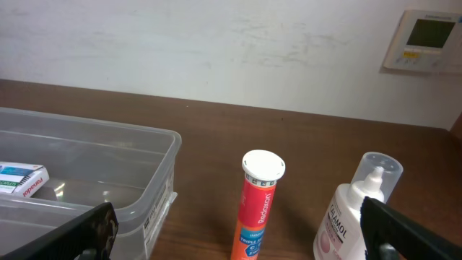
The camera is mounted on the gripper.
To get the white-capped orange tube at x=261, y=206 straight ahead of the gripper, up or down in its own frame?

Down

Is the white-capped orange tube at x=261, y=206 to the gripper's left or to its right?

Right

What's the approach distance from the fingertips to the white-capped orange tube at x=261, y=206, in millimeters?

Approximately 76 mm

